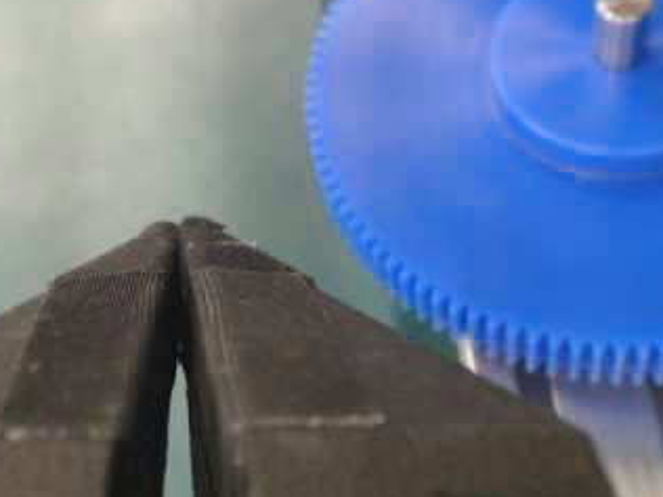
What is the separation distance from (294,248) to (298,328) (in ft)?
0.916

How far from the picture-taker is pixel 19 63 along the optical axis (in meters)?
0.438

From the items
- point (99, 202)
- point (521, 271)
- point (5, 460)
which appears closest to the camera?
point (5, 460)

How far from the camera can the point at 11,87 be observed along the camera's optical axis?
433mm

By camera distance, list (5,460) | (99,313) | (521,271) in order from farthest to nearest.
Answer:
(521,271) > (99,313) > (5,460)

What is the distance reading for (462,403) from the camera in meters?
0.091

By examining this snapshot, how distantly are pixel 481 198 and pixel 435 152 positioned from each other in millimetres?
17

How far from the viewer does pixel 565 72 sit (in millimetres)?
334

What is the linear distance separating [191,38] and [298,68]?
38mm

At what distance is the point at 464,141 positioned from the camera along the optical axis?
1.108 ft

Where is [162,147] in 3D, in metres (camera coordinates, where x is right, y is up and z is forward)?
(-0.052, 0.031, 0.414)

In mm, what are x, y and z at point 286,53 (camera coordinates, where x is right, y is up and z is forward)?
(-14, 61, 428)

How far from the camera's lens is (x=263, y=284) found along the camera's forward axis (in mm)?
131

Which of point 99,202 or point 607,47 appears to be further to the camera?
point 99,202

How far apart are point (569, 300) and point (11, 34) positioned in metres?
0.222

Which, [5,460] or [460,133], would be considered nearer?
[5,460]

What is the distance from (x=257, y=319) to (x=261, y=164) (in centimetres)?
29.5

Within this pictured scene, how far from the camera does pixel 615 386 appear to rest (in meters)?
0.335

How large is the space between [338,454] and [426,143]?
261 mm

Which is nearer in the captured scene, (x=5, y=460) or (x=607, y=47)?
(x=5, y=460)

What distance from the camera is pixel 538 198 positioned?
0.327 meters

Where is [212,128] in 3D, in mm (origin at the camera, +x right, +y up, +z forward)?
(-36, 37, 416)

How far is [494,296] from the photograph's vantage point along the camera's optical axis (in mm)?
315
